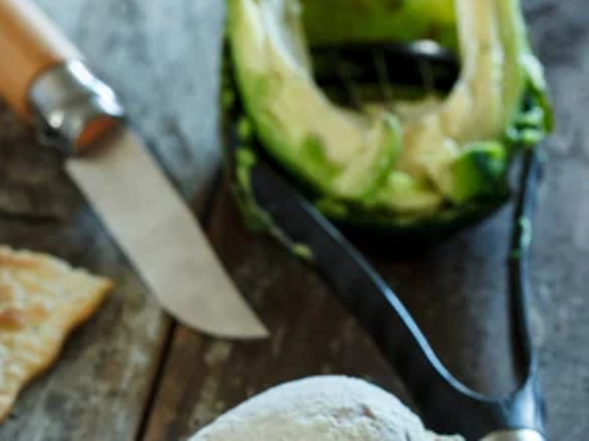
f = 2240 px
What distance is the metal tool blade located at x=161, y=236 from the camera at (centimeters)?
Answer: I'd estimate 54.1 cm.
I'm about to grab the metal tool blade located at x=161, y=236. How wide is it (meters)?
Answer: 0.018 m wide.
